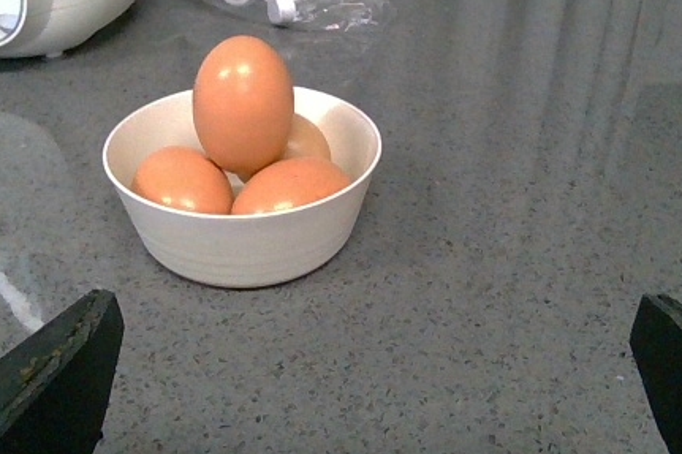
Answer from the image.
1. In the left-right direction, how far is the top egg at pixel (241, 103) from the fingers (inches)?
That's 1.5 inches to the left.
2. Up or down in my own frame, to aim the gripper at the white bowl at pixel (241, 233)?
It's down.
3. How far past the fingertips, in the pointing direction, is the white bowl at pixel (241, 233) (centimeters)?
10.9 centimeters along the approach axis.
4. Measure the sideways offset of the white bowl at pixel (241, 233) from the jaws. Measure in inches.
About 1.4 inches to the left.
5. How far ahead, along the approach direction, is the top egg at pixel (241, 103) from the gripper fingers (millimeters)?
155 millimeters ahead.
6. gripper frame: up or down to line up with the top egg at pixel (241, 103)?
It's down.
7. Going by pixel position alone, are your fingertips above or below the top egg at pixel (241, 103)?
The fingertips appear below the top egg at pixel (241, 103) in the picture.
